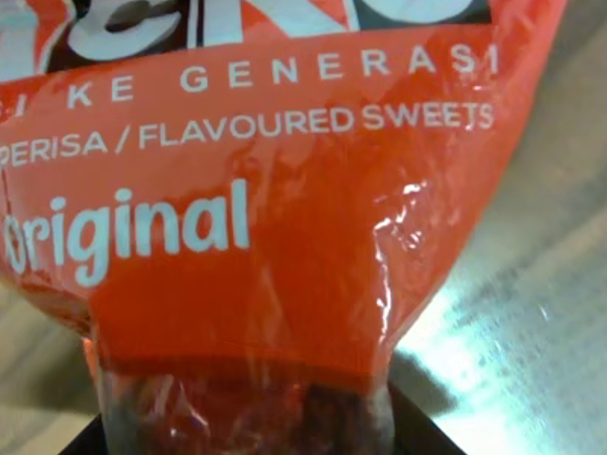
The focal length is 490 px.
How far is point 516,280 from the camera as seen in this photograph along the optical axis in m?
0.109

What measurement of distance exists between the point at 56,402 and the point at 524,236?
0.119m

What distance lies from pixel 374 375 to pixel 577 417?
84mm

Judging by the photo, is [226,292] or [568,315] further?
[568,315]

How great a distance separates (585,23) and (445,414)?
0.088 m

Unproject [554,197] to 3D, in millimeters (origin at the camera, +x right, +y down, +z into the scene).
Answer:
(49, -6, 102)

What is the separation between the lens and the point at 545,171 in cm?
10.0

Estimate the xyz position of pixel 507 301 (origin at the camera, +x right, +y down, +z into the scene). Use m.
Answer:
(0.044, 0.016, 0.110)

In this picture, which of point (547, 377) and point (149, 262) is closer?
point (149, 262)

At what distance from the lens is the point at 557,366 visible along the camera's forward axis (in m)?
0.116

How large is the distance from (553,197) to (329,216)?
0.062 meters

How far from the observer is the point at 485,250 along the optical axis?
0.348 feet

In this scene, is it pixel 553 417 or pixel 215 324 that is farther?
pixel 553 417

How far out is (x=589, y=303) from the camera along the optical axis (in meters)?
0.111

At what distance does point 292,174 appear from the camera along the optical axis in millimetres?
61

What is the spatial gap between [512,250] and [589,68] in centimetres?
3.7

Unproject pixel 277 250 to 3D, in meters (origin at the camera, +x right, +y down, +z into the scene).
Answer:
(-0.003, 0.003, 0.060)

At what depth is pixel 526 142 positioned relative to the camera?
0.322ft

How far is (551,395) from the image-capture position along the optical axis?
0.119 meters

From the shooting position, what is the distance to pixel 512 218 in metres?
0.104

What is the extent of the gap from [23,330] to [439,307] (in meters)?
0.099
